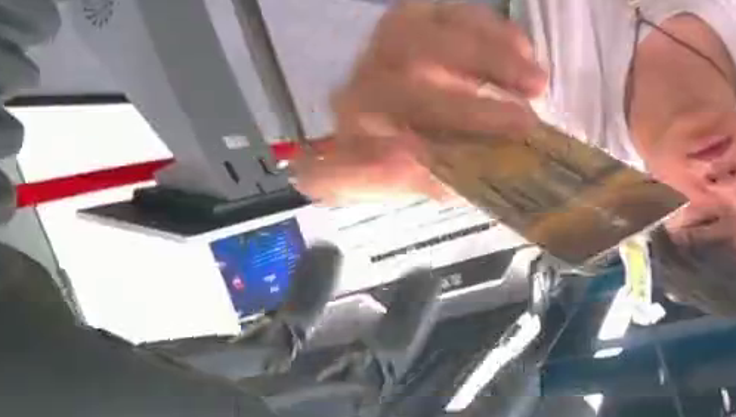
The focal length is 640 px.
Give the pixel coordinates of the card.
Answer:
(553, 188)

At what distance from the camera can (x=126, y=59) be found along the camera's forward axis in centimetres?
143.5

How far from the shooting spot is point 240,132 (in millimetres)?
1448

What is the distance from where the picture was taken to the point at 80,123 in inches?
122.55

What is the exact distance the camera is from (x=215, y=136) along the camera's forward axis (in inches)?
55.03

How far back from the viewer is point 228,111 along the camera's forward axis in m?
1.444

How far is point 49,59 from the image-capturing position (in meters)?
2.806
